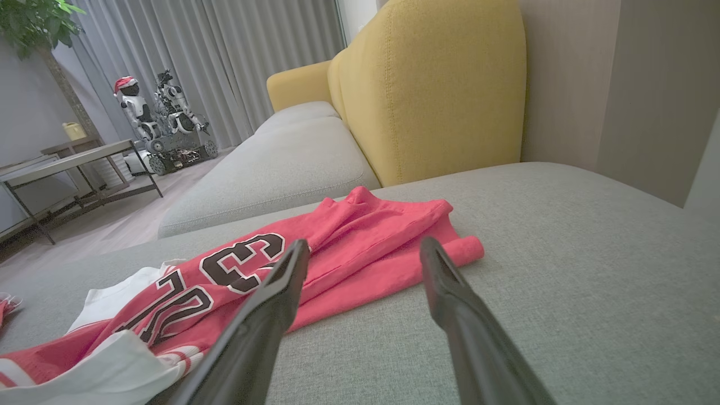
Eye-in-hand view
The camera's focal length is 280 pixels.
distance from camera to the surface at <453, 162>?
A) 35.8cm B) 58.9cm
B
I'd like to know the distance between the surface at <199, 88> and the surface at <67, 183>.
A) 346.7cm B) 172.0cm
B
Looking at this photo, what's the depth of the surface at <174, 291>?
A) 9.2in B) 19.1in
A
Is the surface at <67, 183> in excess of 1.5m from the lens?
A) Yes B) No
A
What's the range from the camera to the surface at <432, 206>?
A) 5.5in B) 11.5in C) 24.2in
B
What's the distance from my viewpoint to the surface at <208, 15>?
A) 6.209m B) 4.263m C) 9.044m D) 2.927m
D
